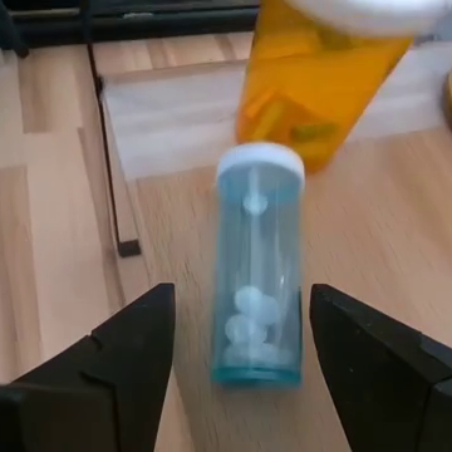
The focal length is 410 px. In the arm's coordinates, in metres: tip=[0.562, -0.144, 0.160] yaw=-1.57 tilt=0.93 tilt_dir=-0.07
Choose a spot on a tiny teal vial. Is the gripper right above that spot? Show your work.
Tiny teal vial: pixel (258, 283)
Spot straight below the gripper: (251, 297)
Offset right in the image ≈ 0.001 m
Offset up in the image ≈ 0.001 m
Image right, in the arm's axes = (cos(yaw), sin(yaw)) = (cos(-1.57), sin(-1.57)) = (0.001, -1.000)
Image up, in the arm's axes = (-sin(yaw), cos(yaw)) = (1.000, 0.001)
Move = offset right × image right + offset up × image up = 0.001 × (0.001, -1.000) + 0.001 × (1.000, 0.001) = (0.001, -0.001) m
New position = tip + move = (0.562, -0.144) + (0.001, -0.001) = (0.563, -0.145) m
Distance to move = √(0.001² + (-0.001)²) = 0.001 m
Lined up (within 0.02 m)? 0.001 < 0.02, so yes
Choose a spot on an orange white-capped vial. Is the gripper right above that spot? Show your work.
Orange white-capped vial: pixel (314, 82)
Spot straight below the gripper: (251, 297)
Offset right in the image ≈ 0.013 m
Offset up in the image ≈ 0.046 m
Image right, in the arm's axes = (cos(yaw), sin(yaw)) = (cos(-1.57), sin(-1.57)) = (0.001, -1.000)
Image up, in the arm's axes = (-sin(yaw), cos(yaw)) = (1.000, 0.001)
Move = offset right × image right + offset up × image up = 0.013 × (0.001, -1.000) + 0.046 × (1.000, 0.001) = (0.046, -0.013) m
New position = tip + move = (0.562, -0.144) + (0.046, -0.013) = (0.608, -0.157) m
Distance to move = √(0.046² + (-0.013)²) = 0.048 m
Lined up (within 0.02 m)? 0.048 ≥ 0.02, so no
